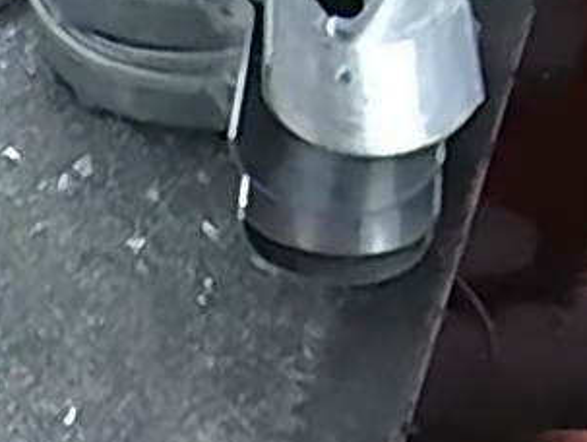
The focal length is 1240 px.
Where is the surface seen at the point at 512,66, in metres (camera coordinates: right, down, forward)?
(0.082, -0.058, 0.473)

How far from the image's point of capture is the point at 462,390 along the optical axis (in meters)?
1.109

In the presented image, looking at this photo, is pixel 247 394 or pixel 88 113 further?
pixel 88 113

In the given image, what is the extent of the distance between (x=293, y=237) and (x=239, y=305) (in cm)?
3.5

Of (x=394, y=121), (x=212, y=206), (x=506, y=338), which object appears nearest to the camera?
(x=394, y=121)

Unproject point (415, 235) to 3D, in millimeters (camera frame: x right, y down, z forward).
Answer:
(37, 4, 384)

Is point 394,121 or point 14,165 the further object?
point 14,165

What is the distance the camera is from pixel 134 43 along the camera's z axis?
0.404 meters

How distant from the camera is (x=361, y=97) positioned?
1.195ft

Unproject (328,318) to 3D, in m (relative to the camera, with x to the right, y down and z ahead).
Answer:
(0.011, 0.031, 0.406)

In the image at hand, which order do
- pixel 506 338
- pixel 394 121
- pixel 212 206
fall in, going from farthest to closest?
pixel 506 338 > pixel 212 206 > pixel 394 121

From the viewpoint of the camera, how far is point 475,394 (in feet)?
3.650

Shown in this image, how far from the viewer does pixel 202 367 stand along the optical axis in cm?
39.5

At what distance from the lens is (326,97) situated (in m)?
0.360

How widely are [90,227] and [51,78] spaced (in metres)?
0.068

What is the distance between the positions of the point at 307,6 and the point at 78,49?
0.295 ft

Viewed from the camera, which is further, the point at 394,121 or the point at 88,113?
the point at 88,113

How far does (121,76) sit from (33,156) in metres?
0.046

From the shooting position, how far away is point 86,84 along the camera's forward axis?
1.425 ft

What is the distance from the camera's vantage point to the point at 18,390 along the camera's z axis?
0.383m

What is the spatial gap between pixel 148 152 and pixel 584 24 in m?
0.682

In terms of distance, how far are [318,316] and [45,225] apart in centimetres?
9.8

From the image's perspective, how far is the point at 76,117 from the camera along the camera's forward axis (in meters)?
0.448
